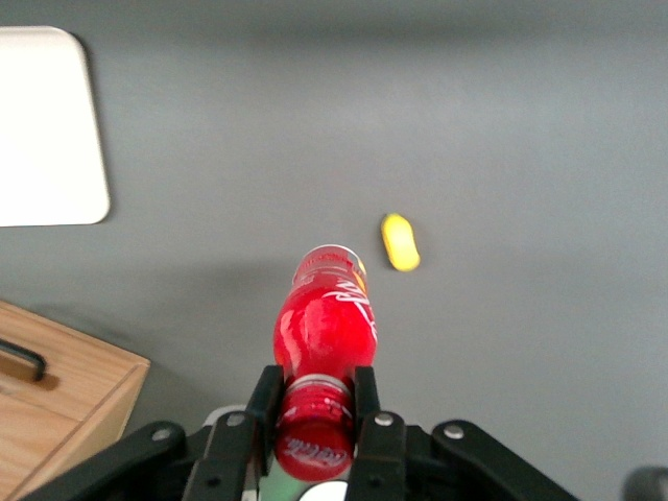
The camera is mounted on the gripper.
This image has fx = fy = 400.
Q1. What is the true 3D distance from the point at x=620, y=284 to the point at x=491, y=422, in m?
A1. 0.33 m

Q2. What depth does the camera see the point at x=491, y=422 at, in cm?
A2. 72 cm

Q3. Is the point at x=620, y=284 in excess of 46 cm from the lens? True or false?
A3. true

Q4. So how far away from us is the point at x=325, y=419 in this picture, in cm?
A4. 12 cm

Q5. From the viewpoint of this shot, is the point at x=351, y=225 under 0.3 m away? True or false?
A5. false

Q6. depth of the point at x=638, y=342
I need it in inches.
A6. 27 in

